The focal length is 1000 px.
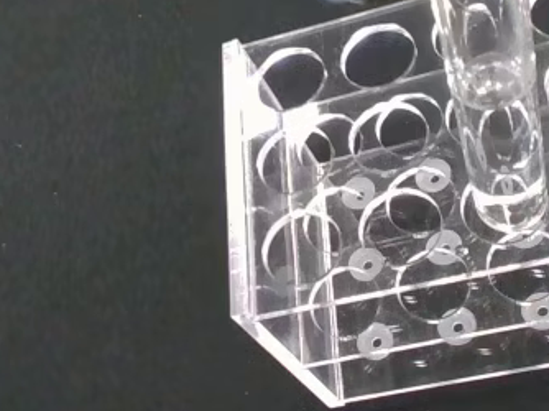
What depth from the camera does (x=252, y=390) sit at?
30.2cm

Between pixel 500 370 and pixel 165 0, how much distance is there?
19.5 cm

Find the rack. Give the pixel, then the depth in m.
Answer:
[314,327], 0.277 m

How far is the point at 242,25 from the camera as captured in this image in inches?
14.45

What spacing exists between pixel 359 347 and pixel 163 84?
132 millimetres

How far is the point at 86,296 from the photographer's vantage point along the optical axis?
0.338m

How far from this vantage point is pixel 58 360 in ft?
1.082

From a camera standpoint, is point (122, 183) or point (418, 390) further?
point (122, 183)

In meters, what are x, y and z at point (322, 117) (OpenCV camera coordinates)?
(0.015, -0.028, 0.313)

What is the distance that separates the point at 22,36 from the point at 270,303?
0.665ft

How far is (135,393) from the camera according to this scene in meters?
0.315

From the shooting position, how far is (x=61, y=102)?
380 millimetres

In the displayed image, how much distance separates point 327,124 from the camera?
31.5 cm

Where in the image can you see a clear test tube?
(493, 97)

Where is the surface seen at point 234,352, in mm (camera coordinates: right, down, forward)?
(-12, 45, 309)

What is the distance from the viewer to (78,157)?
366 millimetres

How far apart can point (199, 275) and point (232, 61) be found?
0.271 ft

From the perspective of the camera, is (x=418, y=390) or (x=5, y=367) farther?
(x=5, y=367)
